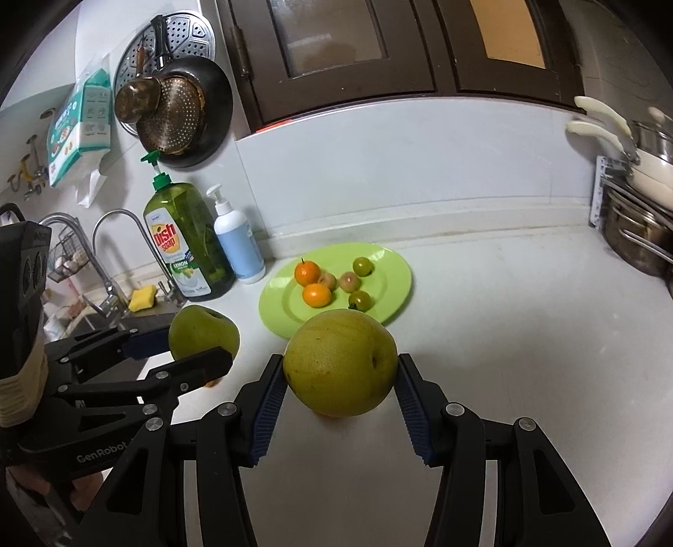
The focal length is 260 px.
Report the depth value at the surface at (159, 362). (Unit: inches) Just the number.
13.3

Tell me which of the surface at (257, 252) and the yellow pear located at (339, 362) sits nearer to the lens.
yellow pear located at (339, 362)

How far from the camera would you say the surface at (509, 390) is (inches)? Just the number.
7.8

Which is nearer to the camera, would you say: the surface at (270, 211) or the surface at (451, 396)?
surface at (451, 396)

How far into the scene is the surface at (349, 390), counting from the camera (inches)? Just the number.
3.7

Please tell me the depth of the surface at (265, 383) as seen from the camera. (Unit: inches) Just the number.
3.7

